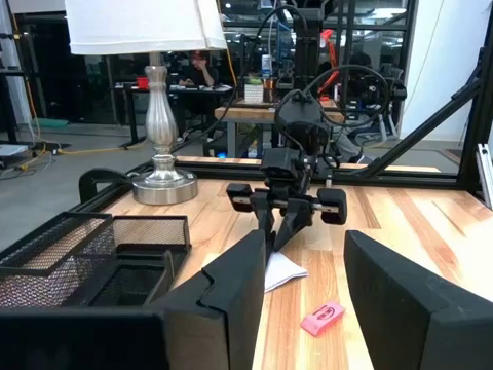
1. From the wrist camera, does the organizer at (36,273) show up left or right of the gripper?
left
2. how about the pink eraser at (319,320), up or down from the gripper axis in the gripper cam?
down
3. In the gripper's frame of reference, is the organizer at (36,273) up or down from the jaws' axis, and how much? Roughly is fine. Write numbers in words.
down: eighty-nine millimetres
